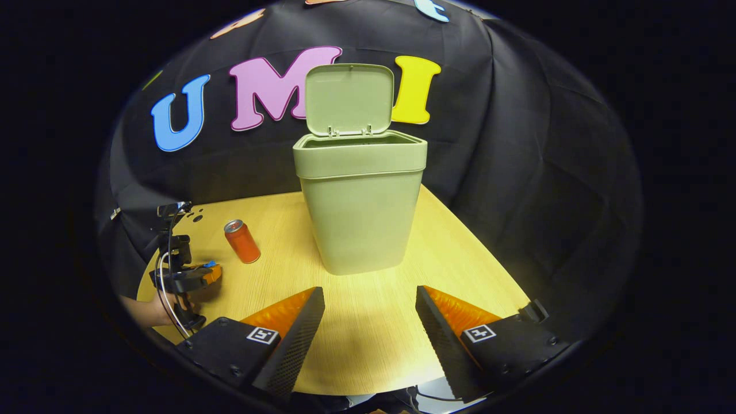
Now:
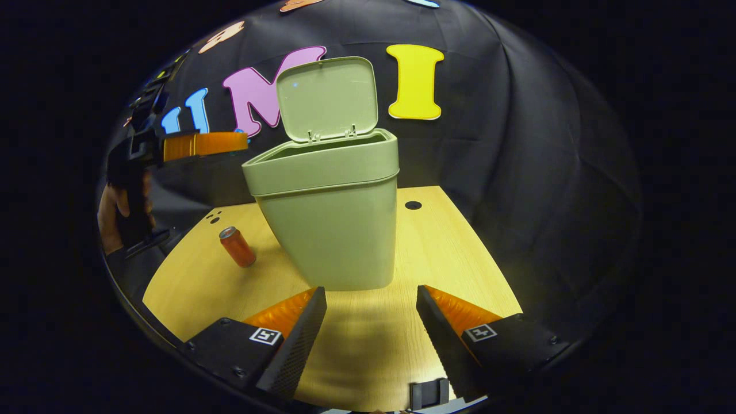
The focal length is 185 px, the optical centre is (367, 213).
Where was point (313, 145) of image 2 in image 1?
[332, 140]
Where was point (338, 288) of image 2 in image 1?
[359, 269]
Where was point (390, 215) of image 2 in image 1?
[413, 202]
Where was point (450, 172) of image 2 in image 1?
[431, 170]
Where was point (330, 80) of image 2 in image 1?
[356, 83]
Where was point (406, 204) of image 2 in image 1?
hidden
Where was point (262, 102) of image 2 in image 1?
[269, 94]
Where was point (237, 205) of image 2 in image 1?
[218, 202]
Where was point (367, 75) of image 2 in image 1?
[387, 83]
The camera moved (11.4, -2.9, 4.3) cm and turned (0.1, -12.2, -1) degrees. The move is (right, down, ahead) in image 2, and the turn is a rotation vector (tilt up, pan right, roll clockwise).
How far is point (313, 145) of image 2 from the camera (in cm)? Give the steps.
Match in image 1: (332, 140)
Lens distortion: too large to triangulate
Depth by eye ~ 34.2 cm
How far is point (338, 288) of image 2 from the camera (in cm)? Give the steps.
Match in image 1: (359, 269)
Lens distortion: too large to triangulate
Depth by eye ~ 32.7 cm
